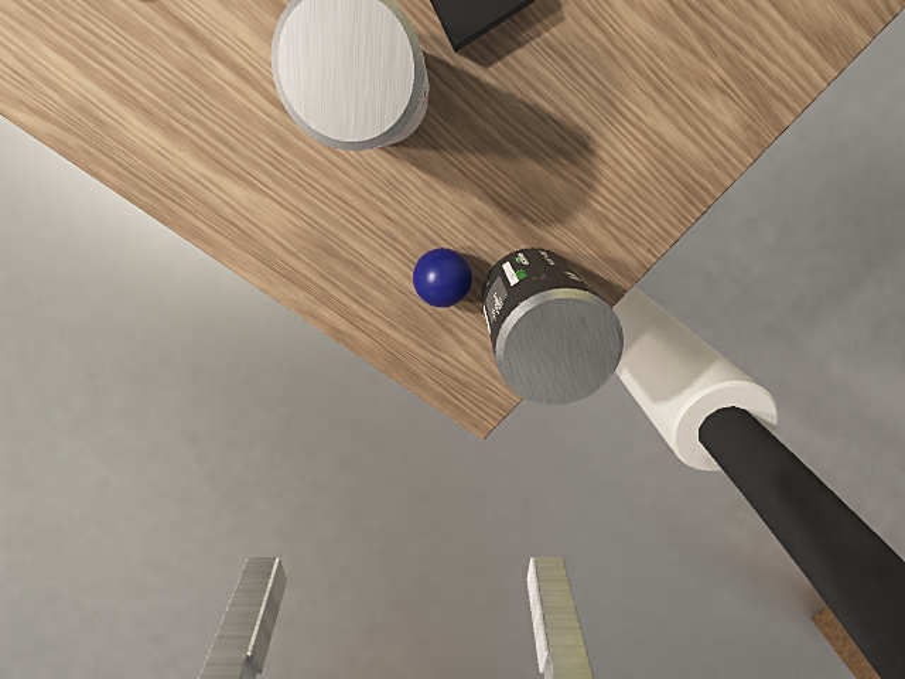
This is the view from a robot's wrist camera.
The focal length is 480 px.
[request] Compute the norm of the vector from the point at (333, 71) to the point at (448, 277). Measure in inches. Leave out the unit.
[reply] 6
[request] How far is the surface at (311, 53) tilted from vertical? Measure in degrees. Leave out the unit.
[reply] 90
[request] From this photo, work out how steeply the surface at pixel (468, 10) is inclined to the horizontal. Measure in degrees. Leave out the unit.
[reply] 0
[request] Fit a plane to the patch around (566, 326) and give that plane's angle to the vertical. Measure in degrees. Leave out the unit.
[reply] 90
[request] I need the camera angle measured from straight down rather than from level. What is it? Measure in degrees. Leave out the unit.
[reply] 23
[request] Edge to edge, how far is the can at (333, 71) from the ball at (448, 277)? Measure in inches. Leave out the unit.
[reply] 3
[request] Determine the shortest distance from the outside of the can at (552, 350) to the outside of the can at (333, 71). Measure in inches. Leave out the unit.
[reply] 4
